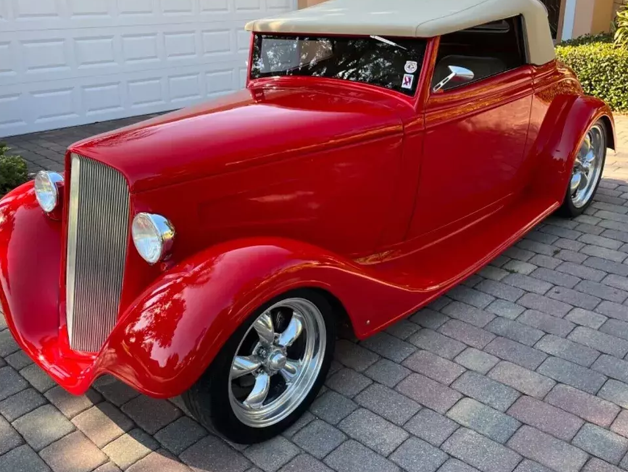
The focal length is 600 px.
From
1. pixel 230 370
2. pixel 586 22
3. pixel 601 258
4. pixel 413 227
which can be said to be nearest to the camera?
pixel 230 370

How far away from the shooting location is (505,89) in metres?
3.80

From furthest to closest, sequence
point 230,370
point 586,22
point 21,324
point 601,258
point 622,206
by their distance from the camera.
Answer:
point 586,22 → point 622,206 → point 601,258 → point 21,324 → point 230,370

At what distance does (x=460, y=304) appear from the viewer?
358cm

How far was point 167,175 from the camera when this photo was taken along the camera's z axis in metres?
2.44

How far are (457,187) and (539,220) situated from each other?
84cm

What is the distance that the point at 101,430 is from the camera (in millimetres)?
2629

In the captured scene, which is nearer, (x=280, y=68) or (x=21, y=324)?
(x=21, y=324)

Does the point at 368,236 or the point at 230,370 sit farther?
the point at 368,236

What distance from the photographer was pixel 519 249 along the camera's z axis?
170 inches

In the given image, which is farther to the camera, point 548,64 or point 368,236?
point 548,64

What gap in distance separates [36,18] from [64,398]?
228 inches

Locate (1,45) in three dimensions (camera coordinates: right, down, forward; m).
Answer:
(-3.61, -2.21, 6.92)

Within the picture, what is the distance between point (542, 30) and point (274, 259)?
2910mm

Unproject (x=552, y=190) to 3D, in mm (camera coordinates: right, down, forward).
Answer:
(1723, -331, 4371)

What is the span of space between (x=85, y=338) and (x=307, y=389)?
1016 mm

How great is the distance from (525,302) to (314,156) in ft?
5.42

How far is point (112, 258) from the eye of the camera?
2.61 meters

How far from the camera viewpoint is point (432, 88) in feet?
10.7

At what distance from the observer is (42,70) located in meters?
7.29

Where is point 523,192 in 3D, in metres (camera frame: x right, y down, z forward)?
(1.53, -0.32, 4.42)

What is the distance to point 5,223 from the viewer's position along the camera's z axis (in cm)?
312

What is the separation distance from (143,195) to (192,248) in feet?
1.03
